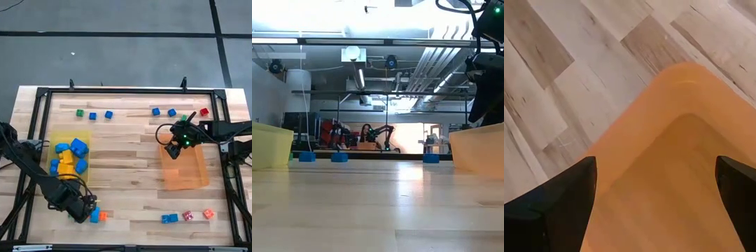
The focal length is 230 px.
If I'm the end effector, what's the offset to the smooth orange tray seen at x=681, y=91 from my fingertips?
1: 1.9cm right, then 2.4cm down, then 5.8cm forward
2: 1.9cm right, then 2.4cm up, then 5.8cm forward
2: 1.9cm right, then 2.4cm up, then 5.8cm forward
